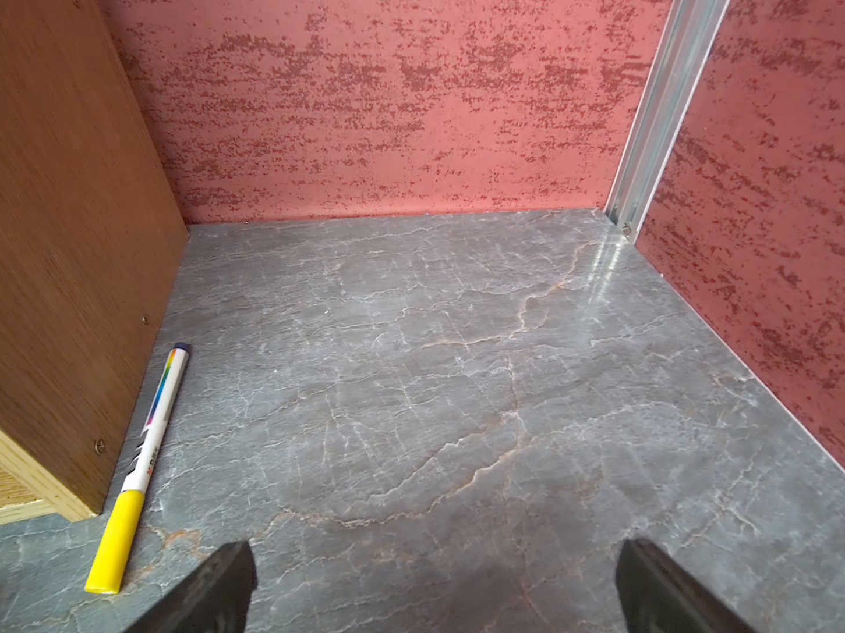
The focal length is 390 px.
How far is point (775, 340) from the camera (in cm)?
32.1
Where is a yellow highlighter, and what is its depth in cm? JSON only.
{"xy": [105, 580], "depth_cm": 16.2}
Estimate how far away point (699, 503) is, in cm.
20.6
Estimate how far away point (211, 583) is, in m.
0.078
